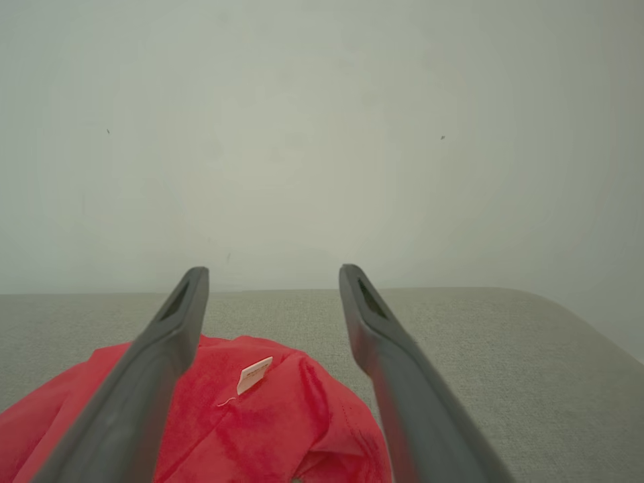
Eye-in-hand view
The point at [296, 367] and the point at [100, 235]: which one is nearer to the camera? Return JSON. -> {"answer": "point at [296, 367]"}
The point at [109, 402] and the point at [432, 259]: which one is nearer to the camera? Return JSON. -> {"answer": "point at [109, 402]"}
The point at [60, 257] and the point at [264, 304]: which one is nearer to the camera? Return JSON. -> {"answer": "point at [264, 304]"}
I'd like the distance from the camera to the point at [551, 45]. Give it in inches. Return JSON. -> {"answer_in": 21.1}
